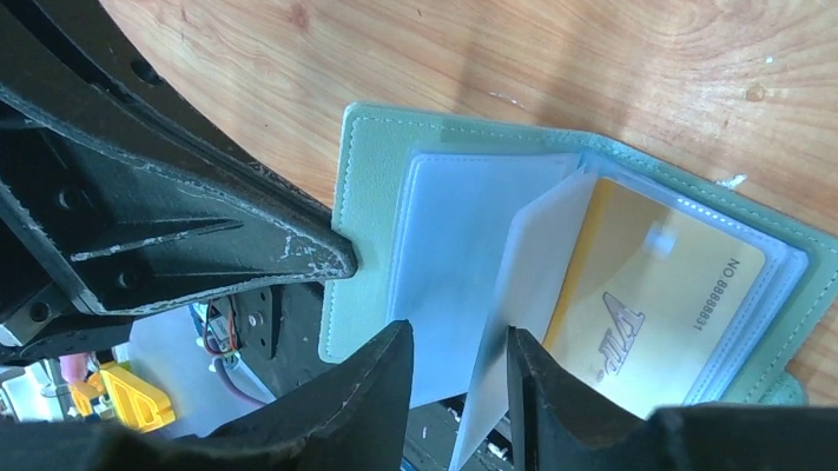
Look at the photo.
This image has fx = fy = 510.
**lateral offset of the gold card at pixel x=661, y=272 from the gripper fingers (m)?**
Maybe 0.061 m to the right.

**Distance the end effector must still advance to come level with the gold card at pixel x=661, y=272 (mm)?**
16 mm.

